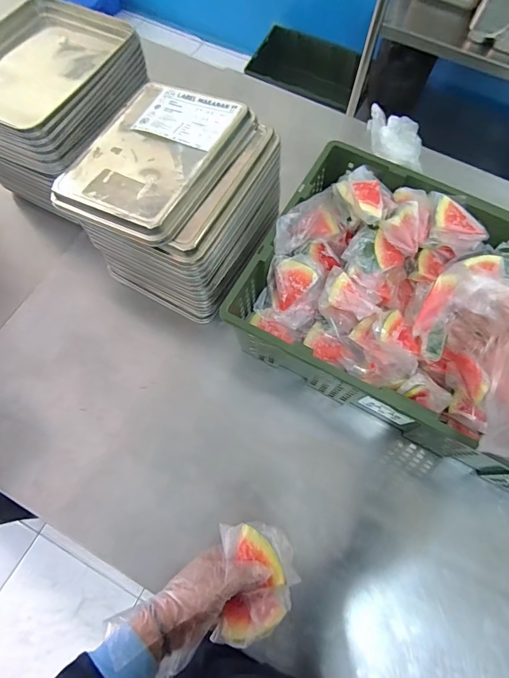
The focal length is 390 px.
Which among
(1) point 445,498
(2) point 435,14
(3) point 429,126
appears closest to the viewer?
(1) point 445,498

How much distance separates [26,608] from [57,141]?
1.40 meters

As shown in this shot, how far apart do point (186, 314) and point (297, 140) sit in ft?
1.76

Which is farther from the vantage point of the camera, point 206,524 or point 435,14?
point 435,14

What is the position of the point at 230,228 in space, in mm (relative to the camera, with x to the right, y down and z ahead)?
(-36, -169, 604)

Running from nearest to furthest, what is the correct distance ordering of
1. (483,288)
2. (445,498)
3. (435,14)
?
(483,288)
(445,498)
(435,14)

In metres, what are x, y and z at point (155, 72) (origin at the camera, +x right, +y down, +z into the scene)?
(-0.250, -0.673, 0.993)

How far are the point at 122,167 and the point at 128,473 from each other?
47.3cm

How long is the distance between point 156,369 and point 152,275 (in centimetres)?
16.2

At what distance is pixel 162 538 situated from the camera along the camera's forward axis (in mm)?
591

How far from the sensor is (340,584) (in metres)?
0.58

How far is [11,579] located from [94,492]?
1005mm

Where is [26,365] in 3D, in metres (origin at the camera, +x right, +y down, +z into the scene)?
(-0.394, 0.045, 0.682)

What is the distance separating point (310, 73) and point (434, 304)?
195.8 cm

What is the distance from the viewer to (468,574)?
1.912 feet

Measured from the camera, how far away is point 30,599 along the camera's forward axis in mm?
1270

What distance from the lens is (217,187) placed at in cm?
58.4

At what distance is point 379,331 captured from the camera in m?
0.57

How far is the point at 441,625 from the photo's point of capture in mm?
562

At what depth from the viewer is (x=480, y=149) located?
187.9cm

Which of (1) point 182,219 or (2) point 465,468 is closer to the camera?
(1) point 182,219

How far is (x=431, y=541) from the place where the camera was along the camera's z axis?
60.3 cm

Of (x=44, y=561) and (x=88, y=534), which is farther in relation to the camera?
(x=44, y=561)
